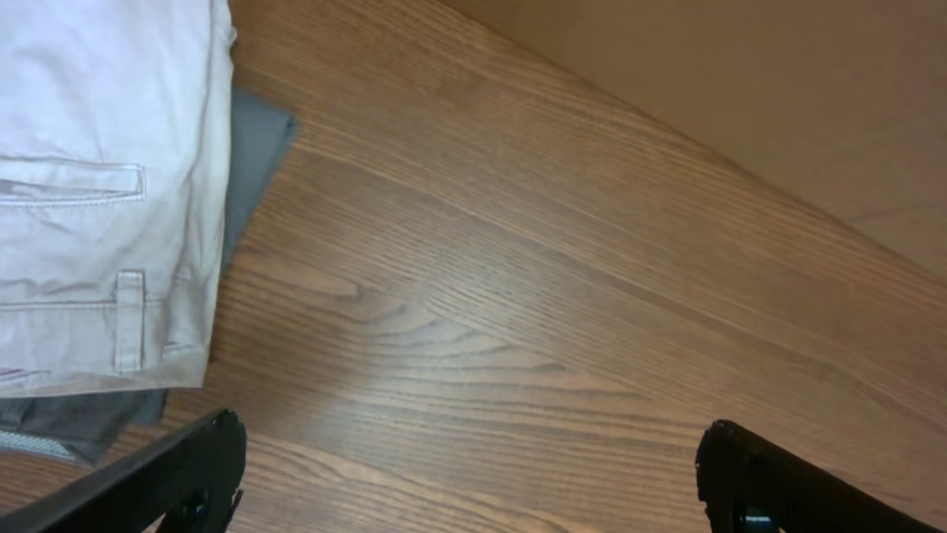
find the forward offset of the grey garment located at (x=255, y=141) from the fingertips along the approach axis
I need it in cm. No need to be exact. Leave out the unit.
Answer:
26
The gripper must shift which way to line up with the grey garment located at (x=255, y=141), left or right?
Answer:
left
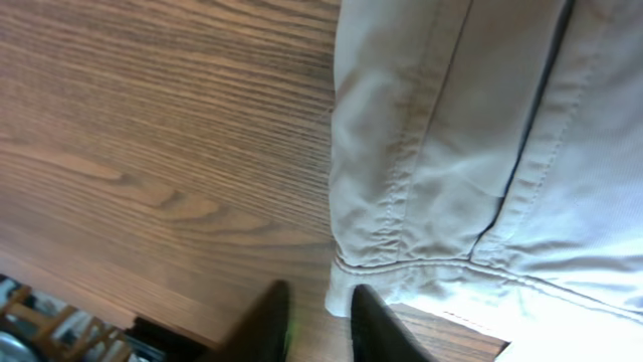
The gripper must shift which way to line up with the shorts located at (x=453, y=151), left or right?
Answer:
right
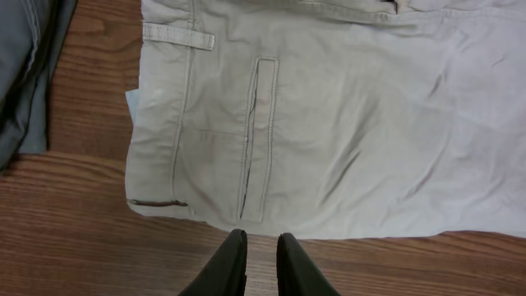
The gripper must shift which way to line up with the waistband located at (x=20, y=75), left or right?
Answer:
left
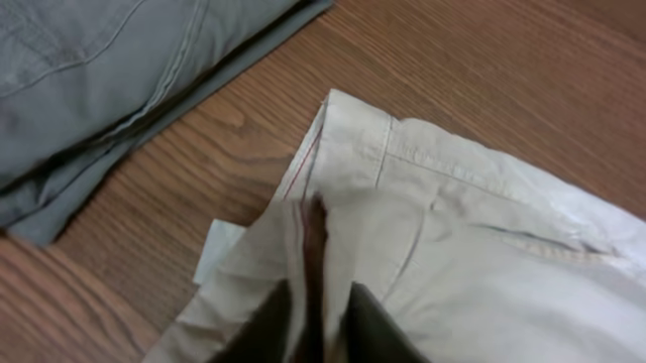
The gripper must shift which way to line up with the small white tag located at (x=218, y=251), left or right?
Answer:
left
